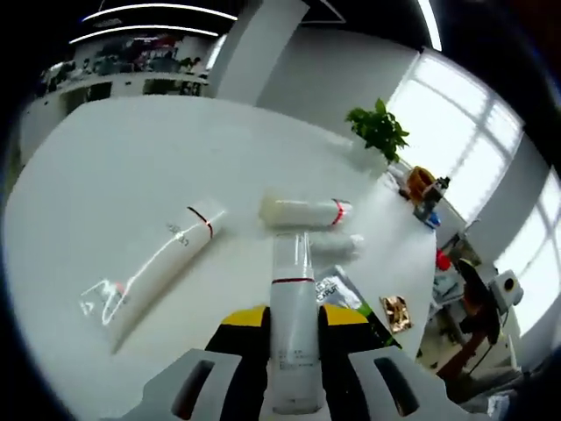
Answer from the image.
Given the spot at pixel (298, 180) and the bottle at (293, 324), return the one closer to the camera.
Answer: bottle at (293, 324)
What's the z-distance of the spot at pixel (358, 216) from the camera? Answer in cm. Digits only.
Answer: 40.2
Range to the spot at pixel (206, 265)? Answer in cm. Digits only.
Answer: 16.8
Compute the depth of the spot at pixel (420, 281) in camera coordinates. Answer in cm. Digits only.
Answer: 32.3
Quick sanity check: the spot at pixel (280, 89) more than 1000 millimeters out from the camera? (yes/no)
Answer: yes
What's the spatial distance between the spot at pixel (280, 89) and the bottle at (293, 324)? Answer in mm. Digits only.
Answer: 3440
